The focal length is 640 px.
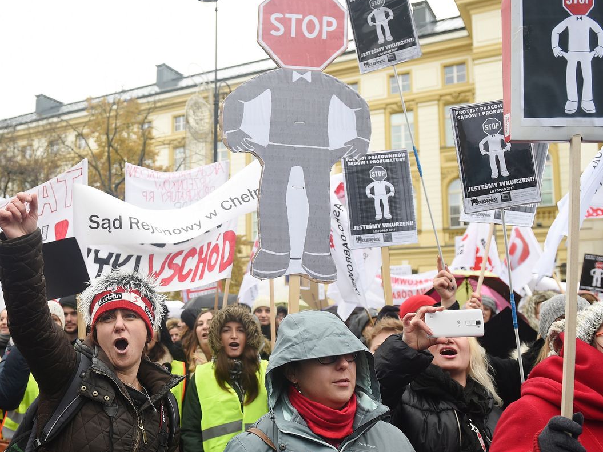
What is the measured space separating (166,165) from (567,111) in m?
36.9

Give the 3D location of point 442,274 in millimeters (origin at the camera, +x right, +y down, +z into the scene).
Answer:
(721, 249, 3290)

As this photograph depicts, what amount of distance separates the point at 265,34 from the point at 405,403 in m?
2.63

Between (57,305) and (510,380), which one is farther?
(57,305)

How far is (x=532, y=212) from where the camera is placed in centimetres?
503

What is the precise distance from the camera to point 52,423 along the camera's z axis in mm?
2616

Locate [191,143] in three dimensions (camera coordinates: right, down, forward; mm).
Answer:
(-4892, -3670, 28652)

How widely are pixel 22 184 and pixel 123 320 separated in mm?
23850

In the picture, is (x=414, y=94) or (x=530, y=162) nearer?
(x=530, y=162)

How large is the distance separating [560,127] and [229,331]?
2.38 m

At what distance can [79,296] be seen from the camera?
3408 mm

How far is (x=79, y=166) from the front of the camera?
607cm

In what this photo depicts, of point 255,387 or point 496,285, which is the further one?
point 496,285

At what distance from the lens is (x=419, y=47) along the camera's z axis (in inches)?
187

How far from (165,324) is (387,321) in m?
1.56

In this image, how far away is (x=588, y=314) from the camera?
2337mm

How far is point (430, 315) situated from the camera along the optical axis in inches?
111

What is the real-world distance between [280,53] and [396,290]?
687 centimetres

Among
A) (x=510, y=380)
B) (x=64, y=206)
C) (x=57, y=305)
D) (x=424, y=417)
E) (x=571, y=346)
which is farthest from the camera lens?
(x=64, y=206)

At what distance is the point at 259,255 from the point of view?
399cm

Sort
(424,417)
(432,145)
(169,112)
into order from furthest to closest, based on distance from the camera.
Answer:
(169,112) > (432,145) > (424,417)

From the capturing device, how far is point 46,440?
2594 millimetres

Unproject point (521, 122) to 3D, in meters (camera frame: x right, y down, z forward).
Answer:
(0.84, -0.40, 2.46)
